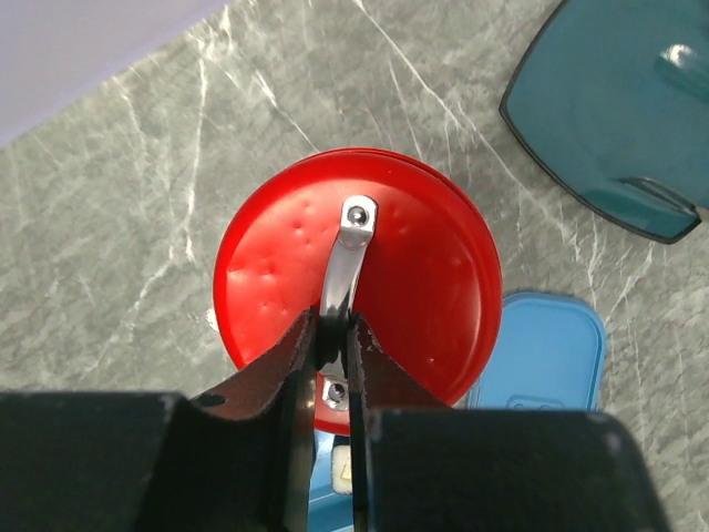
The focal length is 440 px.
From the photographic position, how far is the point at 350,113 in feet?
1.134

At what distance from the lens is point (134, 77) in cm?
34.9

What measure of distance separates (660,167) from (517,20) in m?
0.158

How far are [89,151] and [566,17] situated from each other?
38.8 cm

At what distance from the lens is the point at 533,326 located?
13.64 inches

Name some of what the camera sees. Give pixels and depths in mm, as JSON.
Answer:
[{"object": "red lid", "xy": [432, 276], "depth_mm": 147}]

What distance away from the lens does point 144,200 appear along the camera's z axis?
0.356 metres

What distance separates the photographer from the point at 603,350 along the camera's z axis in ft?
1.122

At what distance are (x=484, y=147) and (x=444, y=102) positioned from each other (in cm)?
4.8

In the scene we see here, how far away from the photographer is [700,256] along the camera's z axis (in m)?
0.345

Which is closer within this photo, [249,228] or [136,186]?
[249,228]

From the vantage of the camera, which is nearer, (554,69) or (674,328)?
(554,69)

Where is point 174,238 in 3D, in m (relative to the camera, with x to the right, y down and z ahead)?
(-0.148, -0.025, 0.358)

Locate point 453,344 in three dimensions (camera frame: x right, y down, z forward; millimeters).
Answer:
(35, 26, 152)

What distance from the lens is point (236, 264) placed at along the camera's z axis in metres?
0.153

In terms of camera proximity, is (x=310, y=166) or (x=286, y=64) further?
(x=286, y=64)

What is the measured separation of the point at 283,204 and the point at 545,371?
289mm

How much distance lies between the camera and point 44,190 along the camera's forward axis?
35.9 centimetres
